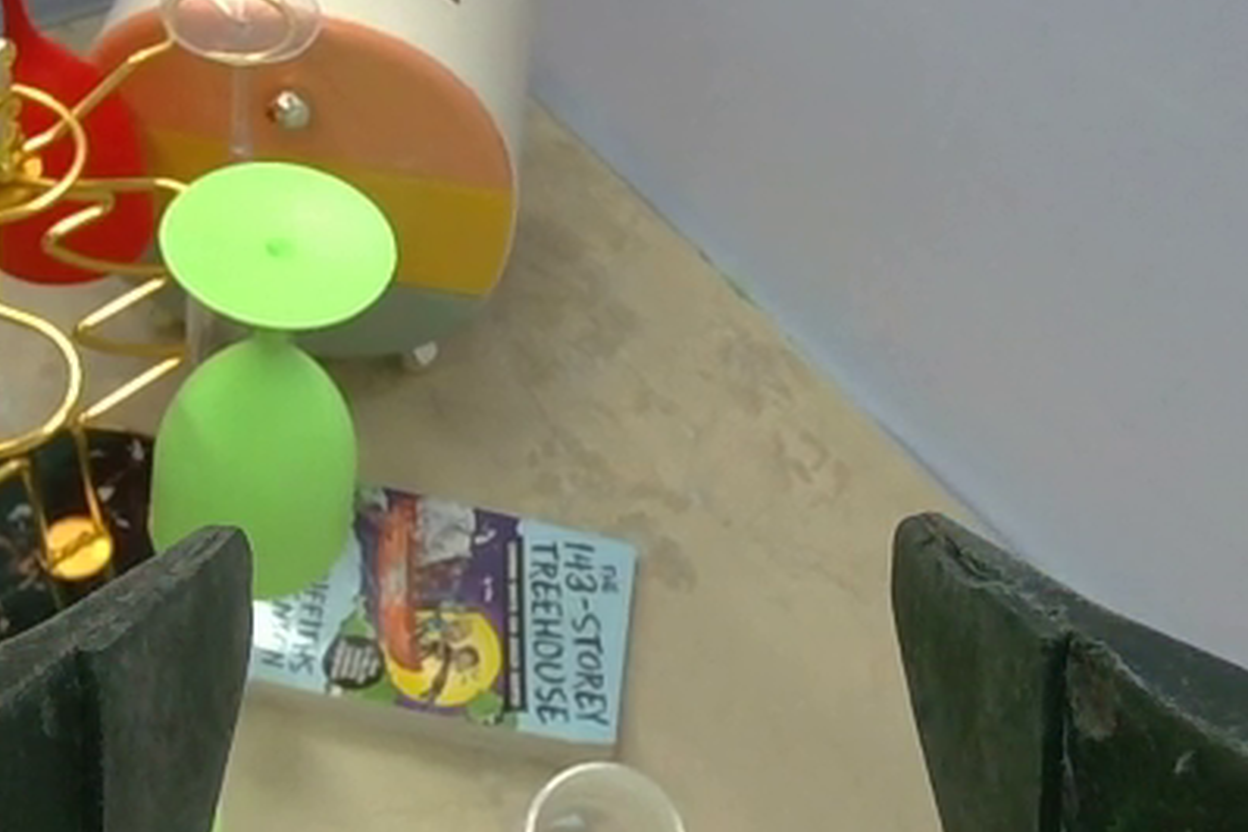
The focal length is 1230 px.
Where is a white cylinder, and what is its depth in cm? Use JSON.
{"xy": [405, 104], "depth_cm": 58.4}
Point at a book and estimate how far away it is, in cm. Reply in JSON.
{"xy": [461, 620], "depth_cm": 65.1}
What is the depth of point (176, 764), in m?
0.12
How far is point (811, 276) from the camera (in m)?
0.83
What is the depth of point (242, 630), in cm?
14.7
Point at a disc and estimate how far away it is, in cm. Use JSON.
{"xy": [286, 248], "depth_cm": 40.5}
